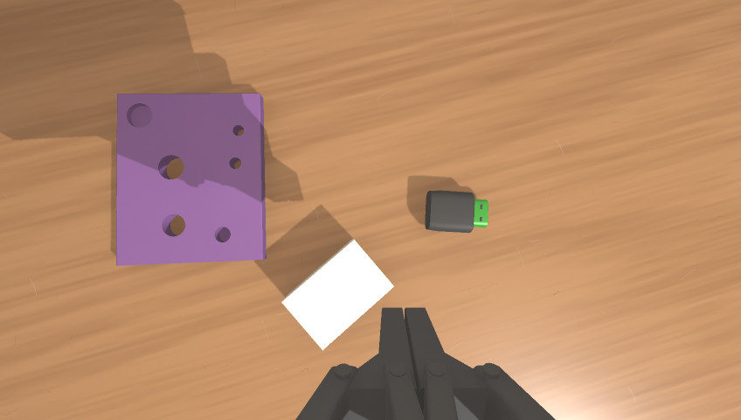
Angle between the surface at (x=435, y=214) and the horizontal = 5°
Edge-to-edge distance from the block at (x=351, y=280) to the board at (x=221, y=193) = 0.9 inches
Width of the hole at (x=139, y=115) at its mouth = 0.5 inches
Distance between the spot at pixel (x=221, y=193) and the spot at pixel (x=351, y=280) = 3.2 inches
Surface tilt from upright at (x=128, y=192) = 90°
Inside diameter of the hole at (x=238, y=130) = 0.2 inches
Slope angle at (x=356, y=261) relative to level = 0°
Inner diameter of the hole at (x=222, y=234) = 0.3 inches
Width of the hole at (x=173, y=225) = 0.5 inches
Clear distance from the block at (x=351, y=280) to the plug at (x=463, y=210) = 1.3 inches
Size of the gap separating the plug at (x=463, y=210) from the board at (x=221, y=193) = 3.5 inches
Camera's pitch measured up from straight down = 5°
